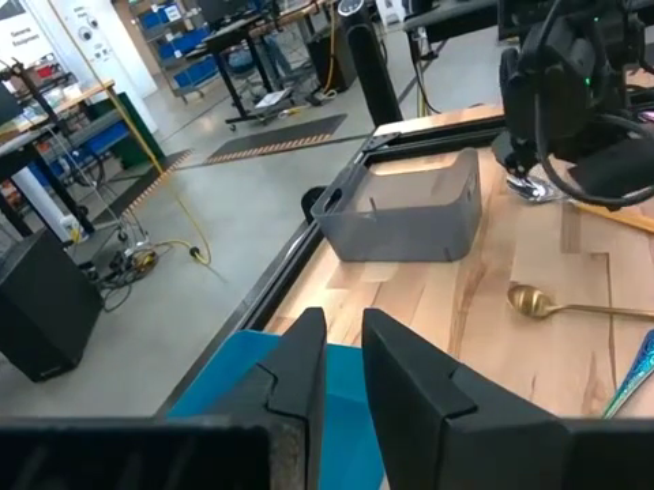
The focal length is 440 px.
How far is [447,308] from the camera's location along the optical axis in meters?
0.47

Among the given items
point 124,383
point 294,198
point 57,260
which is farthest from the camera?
point 294,198

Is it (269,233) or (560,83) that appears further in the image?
(269,233)

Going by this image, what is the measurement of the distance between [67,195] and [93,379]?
5.871 feet

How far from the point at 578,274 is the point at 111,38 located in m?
6.30

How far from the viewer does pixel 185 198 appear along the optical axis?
3705 mm

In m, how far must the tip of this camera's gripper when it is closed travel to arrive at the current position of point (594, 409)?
0.31

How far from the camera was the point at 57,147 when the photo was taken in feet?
10.67

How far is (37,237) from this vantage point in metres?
2.34

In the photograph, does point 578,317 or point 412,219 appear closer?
point 578,317

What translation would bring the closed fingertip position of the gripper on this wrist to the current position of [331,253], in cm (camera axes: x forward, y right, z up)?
(51.7, 0.1, 0.7)

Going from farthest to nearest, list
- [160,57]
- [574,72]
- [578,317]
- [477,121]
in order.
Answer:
[160,57]
[477,121]
[578,317]
[574,72]

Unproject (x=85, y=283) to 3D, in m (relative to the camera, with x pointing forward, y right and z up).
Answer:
(2.575, -1.462, -0.234)

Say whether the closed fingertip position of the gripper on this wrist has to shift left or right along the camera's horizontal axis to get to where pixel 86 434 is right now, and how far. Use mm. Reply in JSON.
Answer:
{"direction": "left", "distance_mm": 23}

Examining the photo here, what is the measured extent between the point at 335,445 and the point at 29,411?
7.529ft

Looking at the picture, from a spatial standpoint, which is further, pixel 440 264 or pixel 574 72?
pixel 440 264

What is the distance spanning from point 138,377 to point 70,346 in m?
0.53

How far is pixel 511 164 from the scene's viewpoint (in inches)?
17.44

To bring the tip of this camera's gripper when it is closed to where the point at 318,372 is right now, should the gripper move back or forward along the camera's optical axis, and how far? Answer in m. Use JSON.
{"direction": "back", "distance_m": 0.034}

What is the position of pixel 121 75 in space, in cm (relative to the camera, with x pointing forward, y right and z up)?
(534.8, -255.7, 211.2)

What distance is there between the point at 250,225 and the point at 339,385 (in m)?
2.50

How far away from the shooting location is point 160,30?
573.6cm

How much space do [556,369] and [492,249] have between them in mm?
177

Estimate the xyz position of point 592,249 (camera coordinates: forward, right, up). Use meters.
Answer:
(0.464, 0.271, -0.005)

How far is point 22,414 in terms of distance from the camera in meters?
2.04

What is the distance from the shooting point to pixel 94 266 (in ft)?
10.18

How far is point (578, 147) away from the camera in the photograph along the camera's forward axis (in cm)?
40.0
